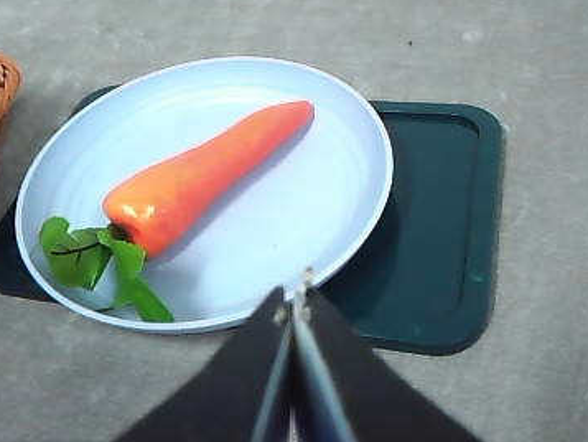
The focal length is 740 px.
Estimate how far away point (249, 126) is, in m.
0.417
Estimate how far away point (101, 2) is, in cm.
60.2
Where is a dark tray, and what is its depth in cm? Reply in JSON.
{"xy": [414, 289], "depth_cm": 36.3}
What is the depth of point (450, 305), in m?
0.353
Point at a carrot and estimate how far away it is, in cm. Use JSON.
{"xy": [157, 205], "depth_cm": 36.7}
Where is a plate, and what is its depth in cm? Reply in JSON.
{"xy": [307, 206], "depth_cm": 40.3}
